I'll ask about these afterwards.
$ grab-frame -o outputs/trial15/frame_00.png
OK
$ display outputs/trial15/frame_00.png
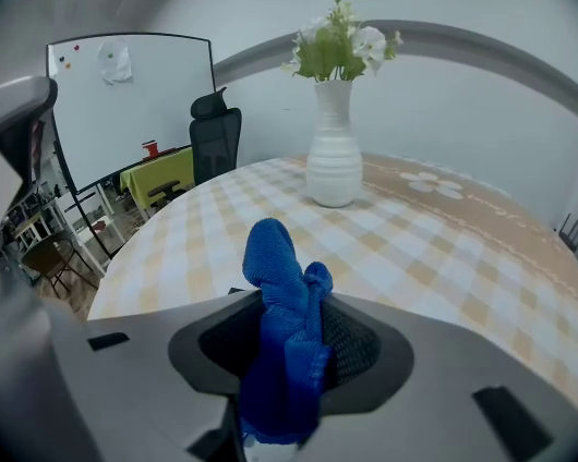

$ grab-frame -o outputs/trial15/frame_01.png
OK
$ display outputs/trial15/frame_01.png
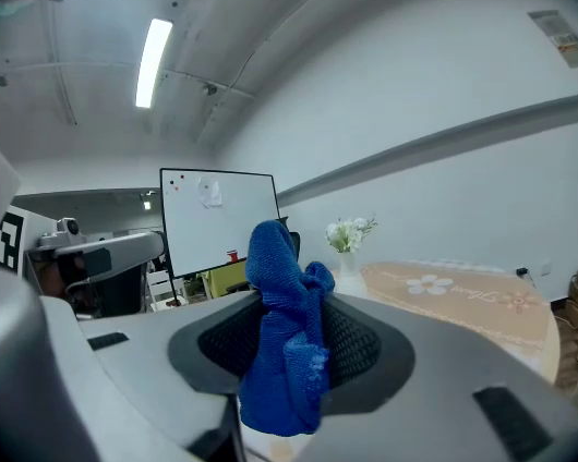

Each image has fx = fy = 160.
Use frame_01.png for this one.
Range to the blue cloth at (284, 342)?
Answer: About 3.5 inches from the camera.
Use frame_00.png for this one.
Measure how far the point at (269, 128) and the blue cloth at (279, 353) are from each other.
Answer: 58.5 inches
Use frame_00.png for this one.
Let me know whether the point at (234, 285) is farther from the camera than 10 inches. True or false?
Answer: false
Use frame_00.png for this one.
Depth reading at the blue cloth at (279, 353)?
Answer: The camera is 3.6 inches from the blue cloth at (279, 353).
